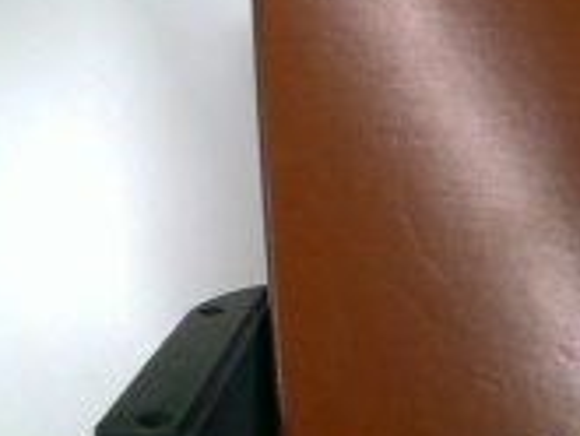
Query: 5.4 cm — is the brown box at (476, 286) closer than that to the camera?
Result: Nope
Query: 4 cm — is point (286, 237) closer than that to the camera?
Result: Nope
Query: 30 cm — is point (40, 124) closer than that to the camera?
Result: Yep
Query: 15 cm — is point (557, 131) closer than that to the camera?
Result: Yep
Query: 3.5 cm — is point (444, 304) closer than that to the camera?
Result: Nope
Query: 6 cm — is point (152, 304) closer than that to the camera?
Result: Nope
